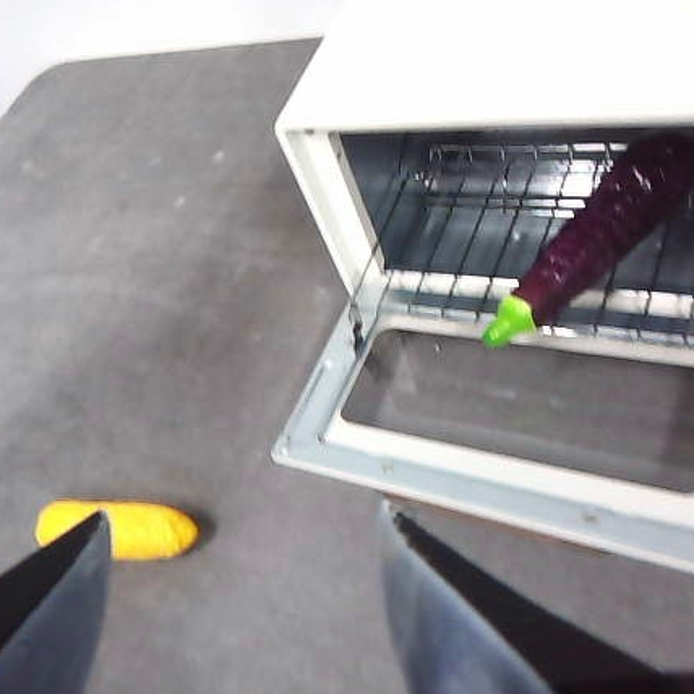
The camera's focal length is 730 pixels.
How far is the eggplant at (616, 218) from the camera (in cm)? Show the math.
True span ≈ 14.1 cm
Edge pixels: (524, 332), (684, 136)
Apparent span = √((684 − 524)² + (332 − 136)²) = 253 px
Distance from the camera = focal length × true span ÷ apparent span = 730 × 14.1 ÷ 253 = 40.7 cm
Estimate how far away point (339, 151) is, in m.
0.449
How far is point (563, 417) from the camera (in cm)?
48.9
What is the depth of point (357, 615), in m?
0.469
